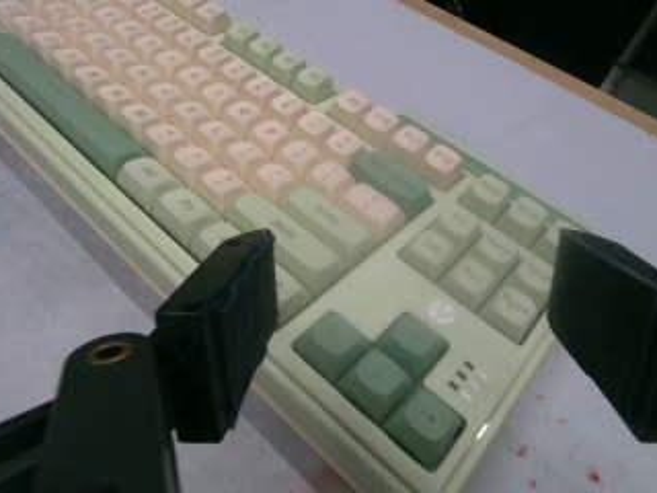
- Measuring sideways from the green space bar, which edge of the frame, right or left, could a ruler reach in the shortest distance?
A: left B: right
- A
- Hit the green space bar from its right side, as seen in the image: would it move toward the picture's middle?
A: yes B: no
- B
